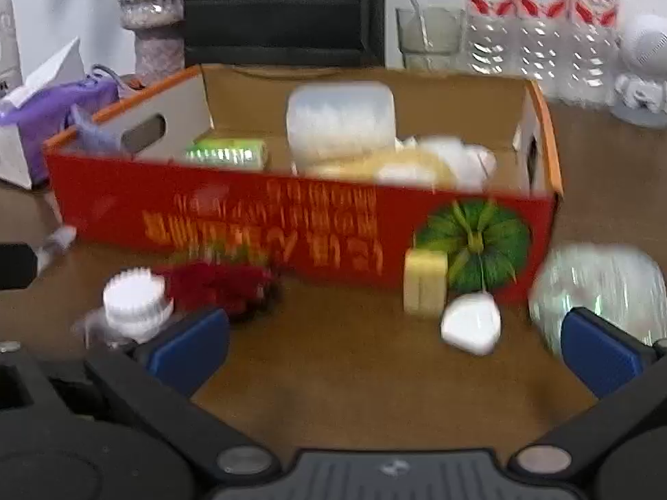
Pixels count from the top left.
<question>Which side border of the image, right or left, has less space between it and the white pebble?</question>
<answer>right</answer>
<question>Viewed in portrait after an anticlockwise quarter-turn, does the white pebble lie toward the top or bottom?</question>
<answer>top</answer>
